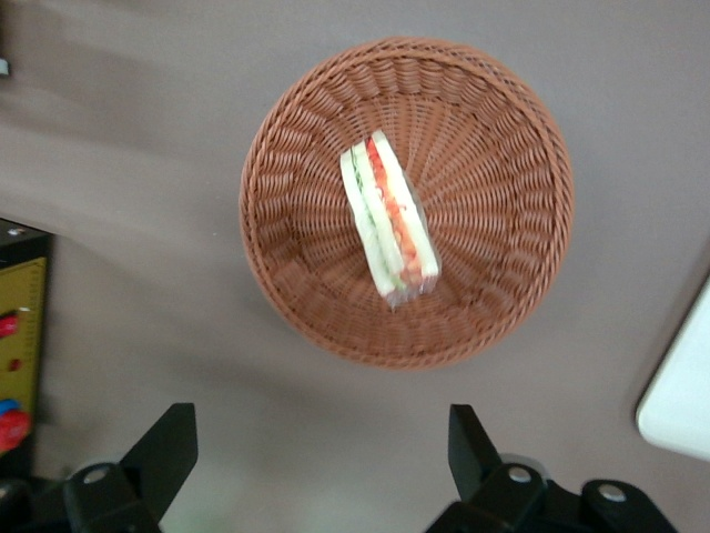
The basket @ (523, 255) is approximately 28.9 cm in width.
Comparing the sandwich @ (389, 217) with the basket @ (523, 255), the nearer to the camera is the sandwich.
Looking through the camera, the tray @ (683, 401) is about 46.7 cm away.
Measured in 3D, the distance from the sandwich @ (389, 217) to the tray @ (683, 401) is 39.9 cm.
